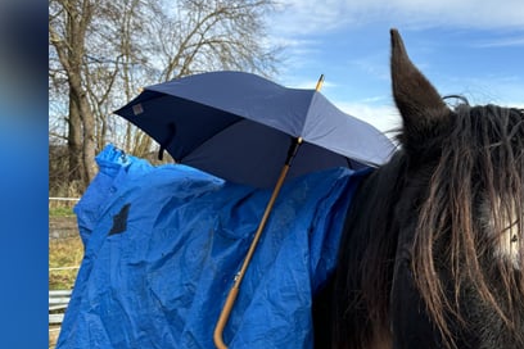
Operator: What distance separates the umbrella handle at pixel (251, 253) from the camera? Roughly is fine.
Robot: 1.7 meters
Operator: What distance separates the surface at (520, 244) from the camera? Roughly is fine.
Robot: 1.1 meters
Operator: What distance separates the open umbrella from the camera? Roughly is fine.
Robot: 2.0 meters
